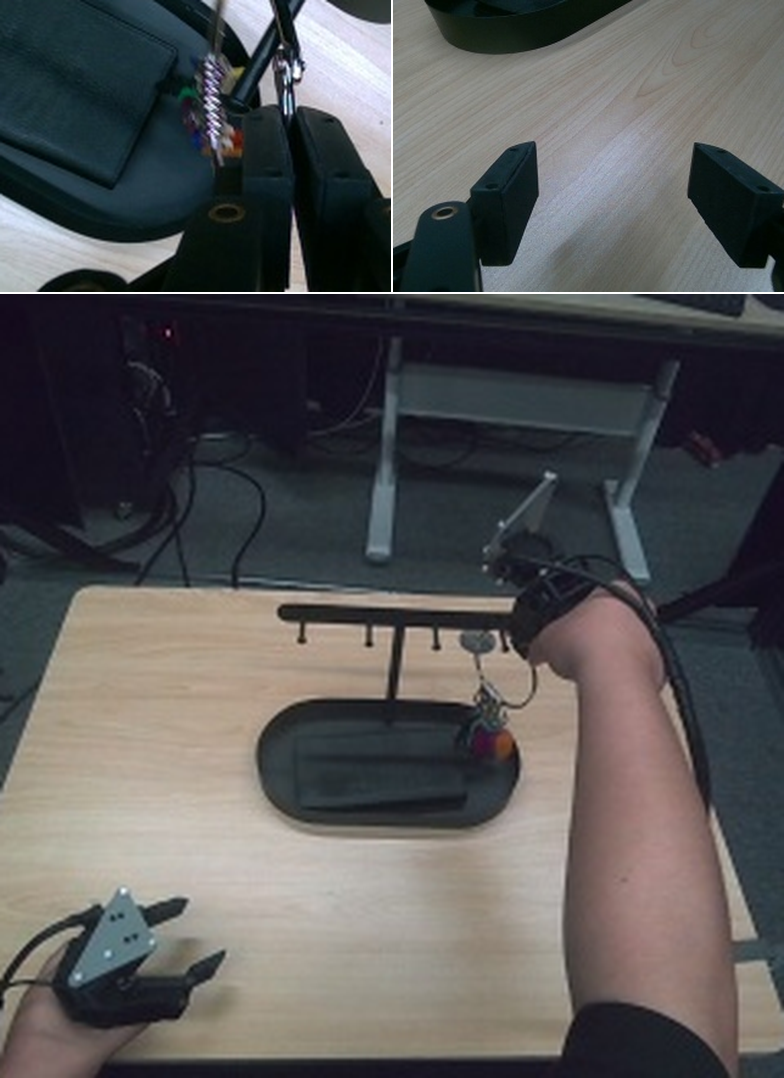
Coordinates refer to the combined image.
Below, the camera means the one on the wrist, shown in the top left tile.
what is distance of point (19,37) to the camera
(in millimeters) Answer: 285
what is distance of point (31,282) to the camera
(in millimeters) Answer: 298
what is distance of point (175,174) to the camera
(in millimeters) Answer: 293
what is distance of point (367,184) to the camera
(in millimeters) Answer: 75
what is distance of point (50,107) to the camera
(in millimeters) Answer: 289
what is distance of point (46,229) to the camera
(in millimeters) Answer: 295
